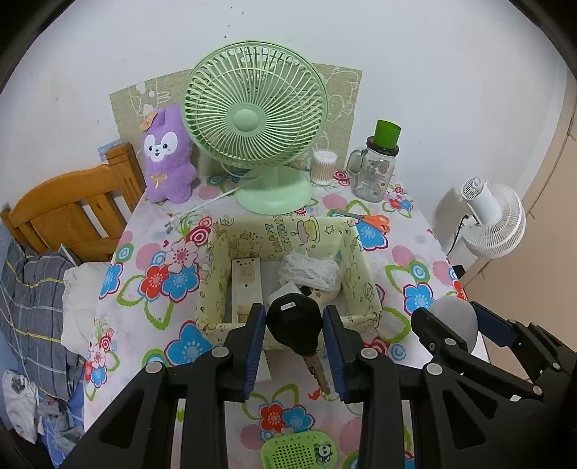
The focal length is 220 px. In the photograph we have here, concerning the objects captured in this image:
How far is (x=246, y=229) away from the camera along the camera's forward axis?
1.001 feet

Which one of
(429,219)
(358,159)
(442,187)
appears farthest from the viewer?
(429,219)

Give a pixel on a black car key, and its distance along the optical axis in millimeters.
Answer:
(295, 322), 117 millimeters

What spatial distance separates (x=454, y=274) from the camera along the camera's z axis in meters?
0.367

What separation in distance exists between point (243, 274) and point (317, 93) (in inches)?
10.94

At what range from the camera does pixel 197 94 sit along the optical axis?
24.4 cm

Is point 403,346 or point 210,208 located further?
point 210,208

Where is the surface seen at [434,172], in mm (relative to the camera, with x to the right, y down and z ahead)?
(492, -222, 618)

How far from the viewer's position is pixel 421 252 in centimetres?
40.1

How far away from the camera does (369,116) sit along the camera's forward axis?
1.584ft

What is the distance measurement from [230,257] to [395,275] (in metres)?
0.285

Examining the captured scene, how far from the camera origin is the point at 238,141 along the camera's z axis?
29.9cm

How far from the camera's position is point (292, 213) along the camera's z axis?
18.02 inches

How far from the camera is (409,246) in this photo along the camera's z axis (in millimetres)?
410

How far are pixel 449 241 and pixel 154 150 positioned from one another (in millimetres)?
932

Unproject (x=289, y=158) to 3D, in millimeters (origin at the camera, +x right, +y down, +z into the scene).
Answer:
(2, -126, 356)

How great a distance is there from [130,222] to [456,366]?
590 mm

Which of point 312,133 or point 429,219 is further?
point 429,219
